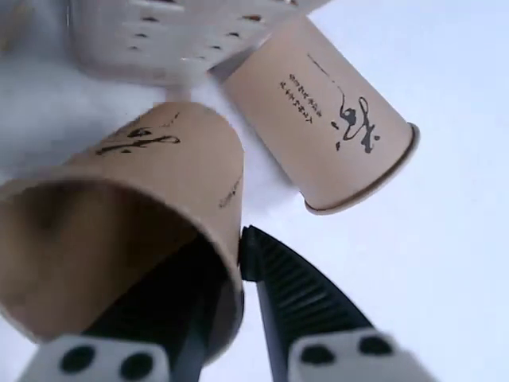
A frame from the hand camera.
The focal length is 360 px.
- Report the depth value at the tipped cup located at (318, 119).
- 16.5 centimetres
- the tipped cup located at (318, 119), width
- 5.8 centimetres
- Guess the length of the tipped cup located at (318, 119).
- 8.5 centimetres
